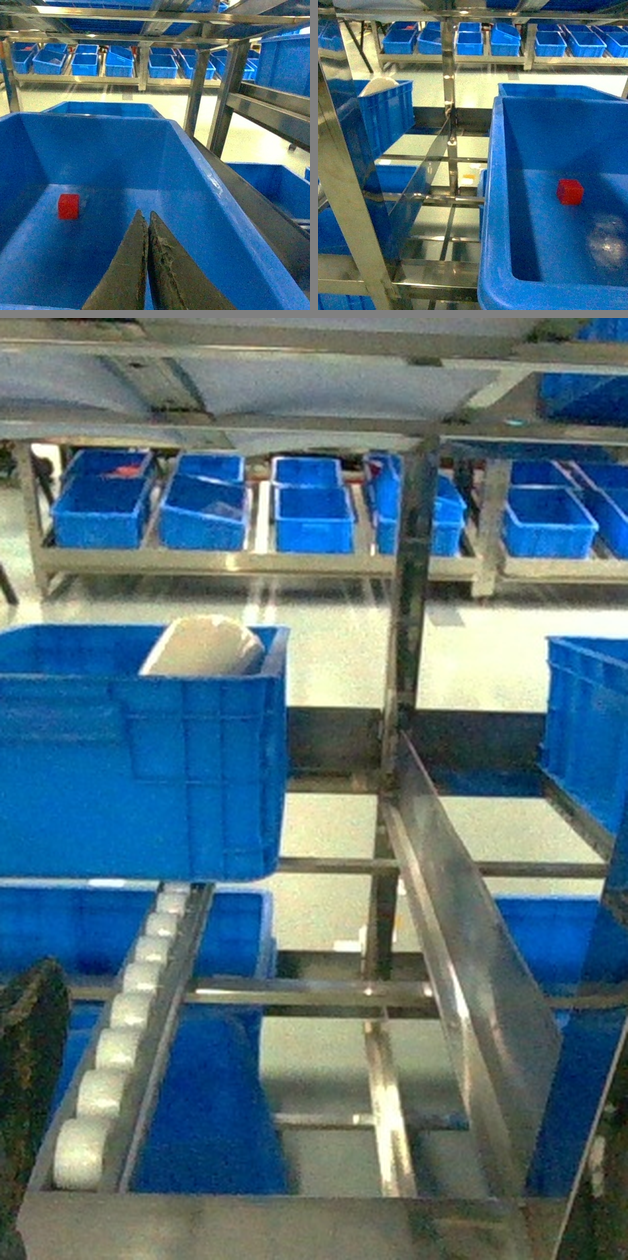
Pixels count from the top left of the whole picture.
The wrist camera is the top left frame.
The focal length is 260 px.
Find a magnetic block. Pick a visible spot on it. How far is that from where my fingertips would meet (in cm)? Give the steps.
Where the fingertips would meet: pixel (145, 219), depth: about 10.1 cm
Magnetic block: pixel (68, 205), depth: about 47.1 cm
Ahead = object depth - fingertip depth = 47.1 - 10.1 = 37.0 cm
Right of the fingertips: about -10.7 cm
Down from the fingertips: about 5.8 cm
Distance = sqrt(ahead^2 + right^2 + down^2) = sqrt(37.0^2 + (-10.7)^2 + 5.8^2) = 39.0 cm
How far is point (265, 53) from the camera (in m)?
0.89
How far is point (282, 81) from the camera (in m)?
0.80
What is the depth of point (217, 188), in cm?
25.1
